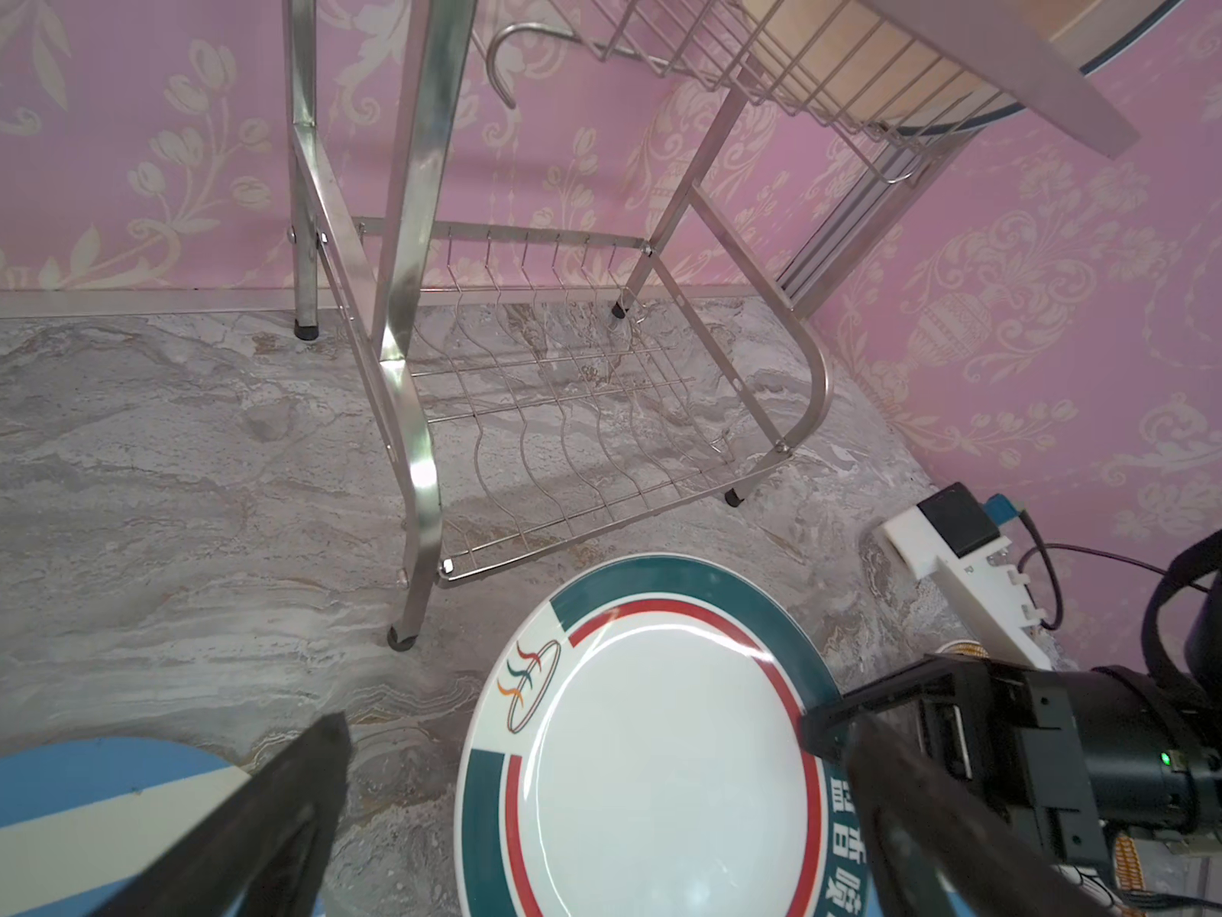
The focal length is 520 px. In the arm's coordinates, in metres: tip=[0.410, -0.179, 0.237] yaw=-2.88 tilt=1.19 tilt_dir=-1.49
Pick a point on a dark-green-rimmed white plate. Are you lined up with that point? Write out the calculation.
Dark-green-rimmed white plate: at (661, 753)
Where the gripper would land if lowered straight down: (404, 844)
Offset right in the image: about 0.106 m
Offset up in the image: about 0.032 m
Image right, in the arm's axes = (cos(yaw), sin(yaw)) = (cos(-2.88), sin(-2.88)) = (-0.966, -0.259)
Image up, in the arm's axes = (-sin(yaw), cos(yaw)) = (0.259, -0.966)
Move = offset right * image right + offset up * image up = 0.106 * (-0.966, -0.259) + 0.032 * (0.259, -0.966) = (-0.094, -0.058) m
New position = tip + move = (0.410, -0.179) + (-0.094, -0.058) = (0.316, -0.237) m
Distance to move = sqrt((-0.094)^2 + (-0.058)^2) = 0.110 m
Lined up (within 0.02 m)? 0.110 >= 0.02, so no
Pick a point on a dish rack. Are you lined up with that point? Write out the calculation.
Dish rack: at (411, 316)
Where the gripper would land if lowered straight down: (404, 844)
Offset right in the image: about -0.056 m
Offset up in the image: about 0.147 m
Image right, in the arm's axes = (cos(yaw), sin(yaw)) = (cos(-2.88), sin(-2.88)) = (-0.966, -0.259)
Image up, in the arm's axes = (-sin(yaw), cos(yaw)) = (0.259, -0.966)
Move = offset right * image right + offset up * image up = -0.056 * (-0.966, -0.259) + 0.147 * (0.259, -0.966) = (0.092, -0.127) m
New position = tip + move = (0.410, -0.179) + (0.092, -0.127) = (0.502, -0.306) m
Distance to move = sqrt(0.092^2 + (-0.127)^2) = 0.157 m
Lined up (within 0.02 m)? 0.157 >= 0.02, so no
